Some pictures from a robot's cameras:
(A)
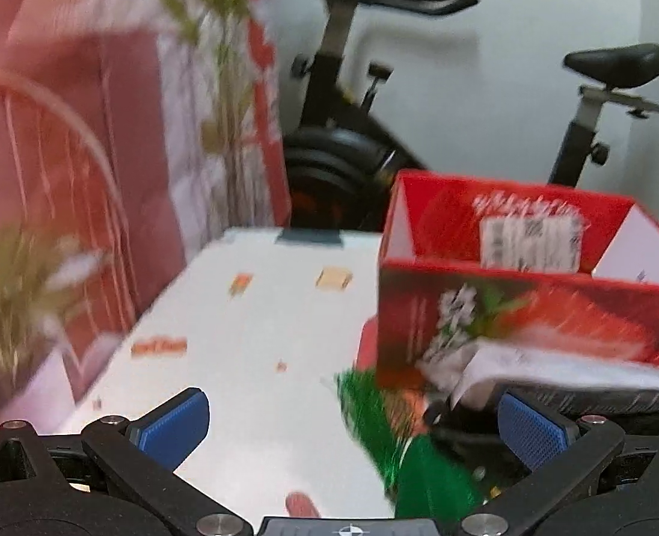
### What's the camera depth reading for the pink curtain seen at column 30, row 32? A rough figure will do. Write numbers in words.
two hundred fifty-seven millimetres

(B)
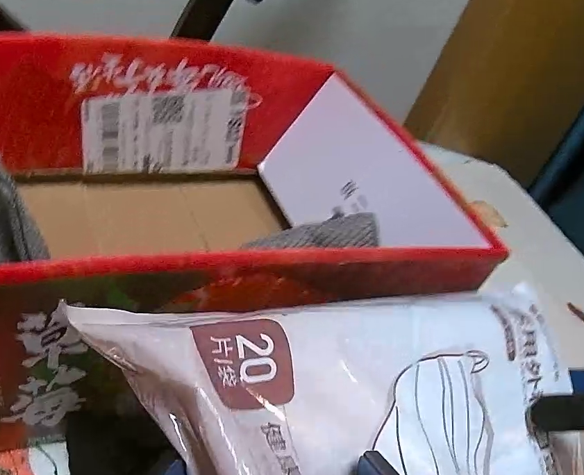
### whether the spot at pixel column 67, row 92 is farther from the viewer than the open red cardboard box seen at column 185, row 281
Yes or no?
yes

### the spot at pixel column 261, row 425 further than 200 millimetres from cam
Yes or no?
no

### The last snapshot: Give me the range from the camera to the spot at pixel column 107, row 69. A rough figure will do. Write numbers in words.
three hundred nineteen millimetres

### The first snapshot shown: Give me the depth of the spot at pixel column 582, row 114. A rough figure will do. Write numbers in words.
seven hundred ninety-three millimetres

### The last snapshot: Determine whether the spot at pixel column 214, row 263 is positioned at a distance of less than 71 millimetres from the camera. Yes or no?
no

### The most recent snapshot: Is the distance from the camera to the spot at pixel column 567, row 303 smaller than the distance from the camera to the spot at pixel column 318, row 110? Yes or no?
no

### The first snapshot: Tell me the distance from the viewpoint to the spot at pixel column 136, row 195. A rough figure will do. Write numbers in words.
four hundred fifty-one millimetres

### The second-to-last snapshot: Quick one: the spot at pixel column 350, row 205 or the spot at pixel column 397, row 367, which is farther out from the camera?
the spot at pixel column 350, row 205

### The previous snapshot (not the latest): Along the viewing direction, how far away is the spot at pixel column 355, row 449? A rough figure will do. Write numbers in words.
three hundred seventeen millimetres

